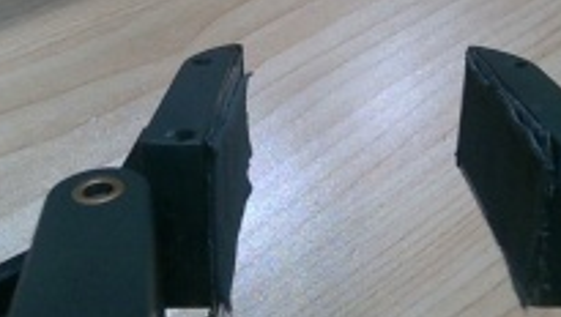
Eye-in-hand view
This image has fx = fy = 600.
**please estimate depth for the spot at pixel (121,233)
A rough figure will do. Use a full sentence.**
The camera sees the spot at pixel (121,233) at a depth of 7 cm.

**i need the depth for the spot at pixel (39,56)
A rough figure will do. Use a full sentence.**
The spot at pixel (39,56) sits 17 cm from the camera.

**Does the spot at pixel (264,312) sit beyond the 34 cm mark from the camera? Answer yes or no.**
No

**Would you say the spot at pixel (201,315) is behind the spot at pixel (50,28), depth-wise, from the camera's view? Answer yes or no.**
No

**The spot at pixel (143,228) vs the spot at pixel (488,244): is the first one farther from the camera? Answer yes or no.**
No

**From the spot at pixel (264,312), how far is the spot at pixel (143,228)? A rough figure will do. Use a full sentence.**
As the crow flies, the spot at pixel (264,312) to the spot at pixel (143,228) is 9 cm.

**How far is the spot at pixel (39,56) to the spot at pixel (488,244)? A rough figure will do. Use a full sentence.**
In the real scene, the spot at pixel (39,56) and the spot at pixel (488,244) are separated by 14 cm, point to point.

